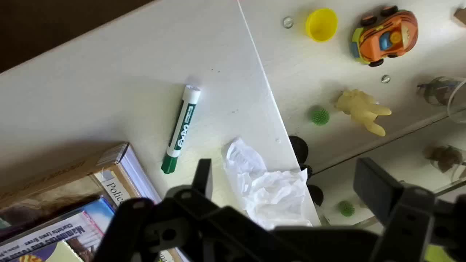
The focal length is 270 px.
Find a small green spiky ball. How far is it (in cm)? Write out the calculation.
Position in the image: (319, 114)
Edge pixels: (311, 116), (329, 116)
Apparent span = 329 - 311 = 18 px
True span ≈ 4.0 cm
Distance from the camera = focal length × true span / apparent span = 270 × 4.0 / 18 = 60.0 cm
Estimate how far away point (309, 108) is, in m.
0.595
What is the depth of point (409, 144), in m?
0.676
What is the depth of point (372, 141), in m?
0.655
